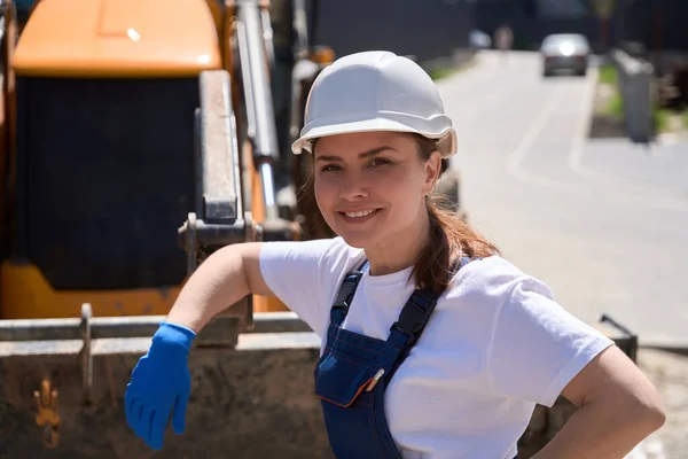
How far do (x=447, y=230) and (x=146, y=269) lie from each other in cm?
419

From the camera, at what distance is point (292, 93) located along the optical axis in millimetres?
13265

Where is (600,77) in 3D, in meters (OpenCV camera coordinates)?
(9.71, -5.76, 71.36)

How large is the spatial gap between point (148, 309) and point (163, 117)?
3.14 feet

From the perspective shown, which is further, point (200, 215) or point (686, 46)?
point (686, 46)

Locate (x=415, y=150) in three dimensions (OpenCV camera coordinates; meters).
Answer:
(0.16, -0.18, 4.29)

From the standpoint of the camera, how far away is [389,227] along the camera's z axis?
14.0ft

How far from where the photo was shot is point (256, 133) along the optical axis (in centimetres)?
982

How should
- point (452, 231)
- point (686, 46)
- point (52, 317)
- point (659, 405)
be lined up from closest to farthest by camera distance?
point (659, 405) < point (452, 231) < point (52, 317) < point (686, 46)

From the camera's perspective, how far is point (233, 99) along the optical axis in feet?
33.0

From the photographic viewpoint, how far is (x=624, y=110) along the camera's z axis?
45012 millimetres

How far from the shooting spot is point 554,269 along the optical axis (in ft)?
58.8

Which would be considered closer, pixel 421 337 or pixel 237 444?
pixel 421 337

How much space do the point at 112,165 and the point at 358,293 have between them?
4.21 m

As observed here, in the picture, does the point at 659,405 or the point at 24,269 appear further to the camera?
the point at 24,269

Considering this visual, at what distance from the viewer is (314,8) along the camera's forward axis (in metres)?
16.7

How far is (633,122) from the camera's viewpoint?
38.7m

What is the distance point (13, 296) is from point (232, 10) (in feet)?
10.2

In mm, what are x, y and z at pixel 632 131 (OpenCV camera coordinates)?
(5929, -2016, 38704)

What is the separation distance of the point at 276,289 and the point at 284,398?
3.84ft

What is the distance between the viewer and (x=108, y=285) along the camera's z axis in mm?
8442

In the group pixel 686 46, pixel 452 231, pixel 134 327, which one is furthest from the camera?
pixel 686 46

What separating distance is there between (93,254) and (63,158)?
0.48m
